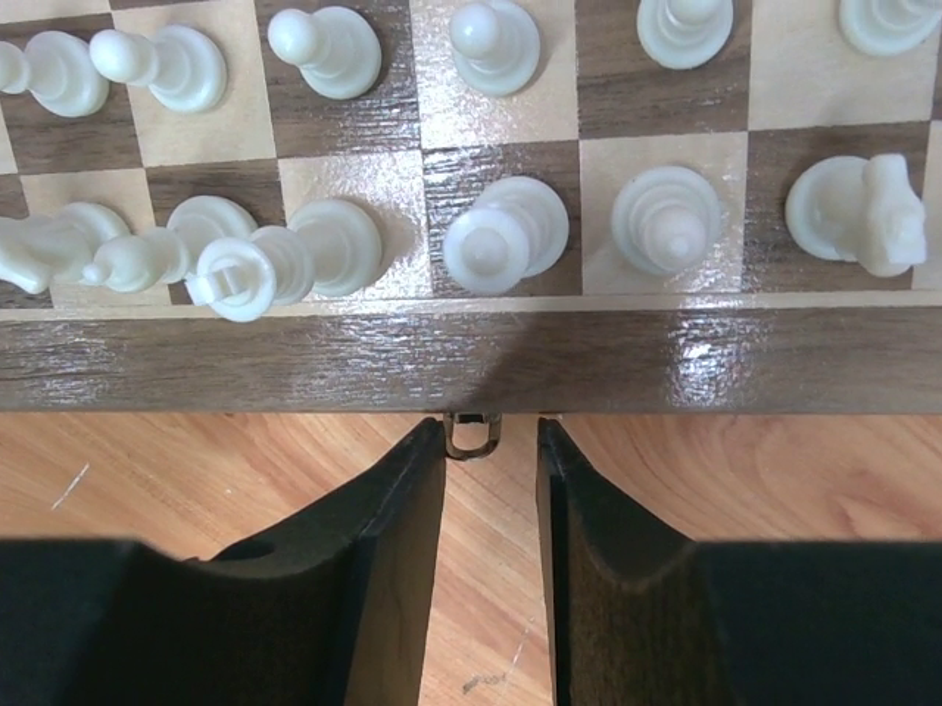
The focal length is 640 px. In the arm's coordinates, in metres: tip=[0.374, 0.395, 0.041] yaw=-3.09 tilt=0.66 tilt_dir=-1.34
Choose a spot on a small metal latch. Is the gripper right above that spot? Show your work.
Small metal latch: at (462, 455)
Going straight down, the gripper lands at: (493, 426)
Offset right in the image ~ -0.008 m
Offset up in the image ~ -0.009 m
Image right, in the arm's axes = (cos(yaw), sin(yaw)) = (cos(-3.09), sin(-3.09)) = (-0.999, -0.052)
Image up, in the arm's axes = (-sin(yaw), cos(yaw)) = (0.052, -0.999)
Move = offset right * image right + offset up * image up = -0.008 * (-0.999, -0.052) + (-0.009) * (0.052, -0.999) = (0.008, 0.009) m
New position = tip + move = (0.374, 0.395) + (0.008, 0.009) = (0.382, 0.404) m
Distance to move = sqrt(0.008**2 + 0.009**2) = 0.012 m
Lined up (within 0.02 m)? 0.012 < 0.02, so yes
